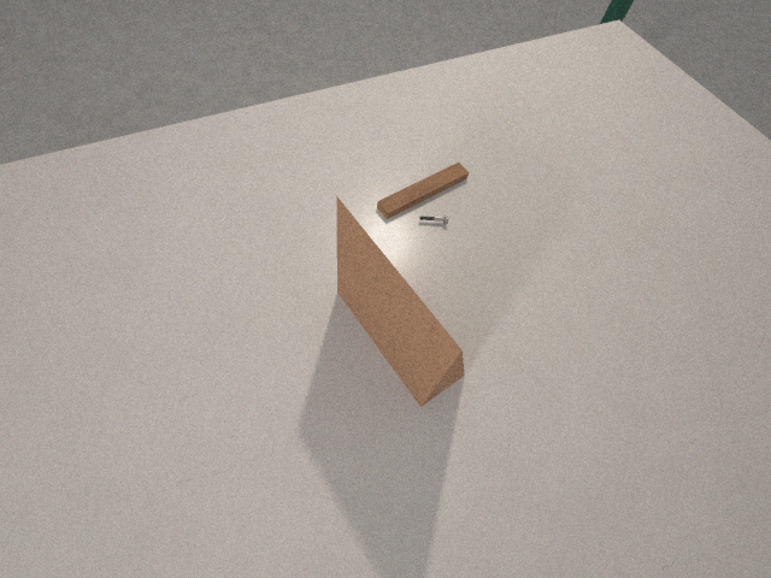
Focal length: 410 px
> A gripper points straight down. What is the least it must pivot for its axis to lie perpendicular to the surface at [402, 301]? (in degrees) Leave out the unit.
90
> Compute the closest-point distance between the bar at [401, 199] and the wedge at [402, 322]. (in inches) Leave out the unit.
2.8
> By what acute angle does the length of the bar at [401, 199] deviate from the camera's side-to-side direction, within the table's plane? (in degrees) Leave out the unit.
36
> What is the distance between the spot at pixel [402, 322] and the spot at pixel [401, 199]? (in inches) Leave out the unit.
8.7
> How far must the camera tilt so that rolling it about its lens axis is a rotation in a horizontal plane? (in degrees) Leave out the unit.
30
